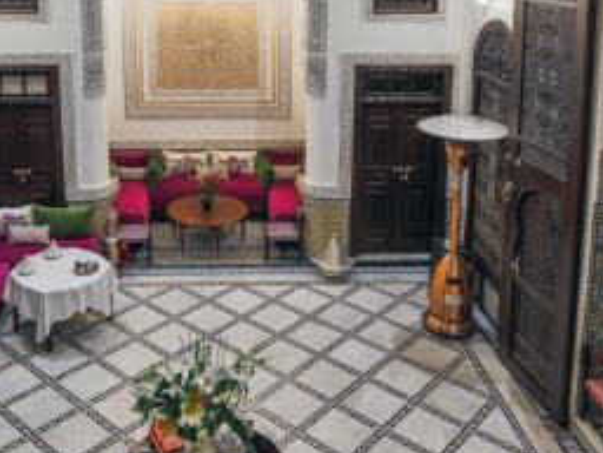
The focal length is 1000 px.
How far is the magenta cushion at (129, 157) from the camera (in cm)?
1055.5
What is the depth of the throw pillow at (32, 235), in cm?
850.0
